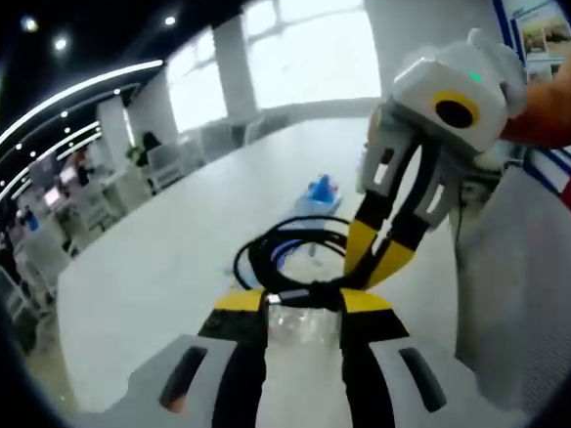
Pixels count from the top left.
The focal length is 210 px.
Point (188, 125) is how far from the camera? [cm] 373.0 centimeters
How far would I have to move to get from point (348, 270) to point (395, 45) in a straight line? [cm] 251.9 centimeters
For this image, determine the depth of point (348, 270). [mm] 144 millimeters
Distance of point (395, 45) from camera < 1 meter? no
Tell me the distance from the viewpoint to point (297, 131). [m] 1.516 meters
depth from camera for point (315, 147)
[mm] 1035 millimeters
